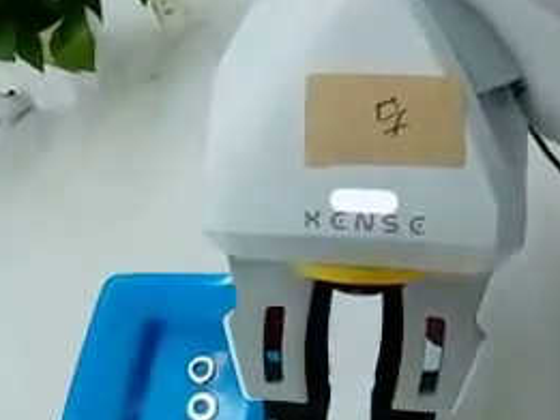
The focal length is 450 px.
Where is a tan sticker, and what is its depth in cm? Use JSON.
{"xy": [365, 121], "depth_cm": 6.8}
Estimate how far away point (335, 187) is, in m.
0.069
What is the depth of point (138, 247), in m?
0.353
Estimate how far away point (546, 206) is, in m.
0.349
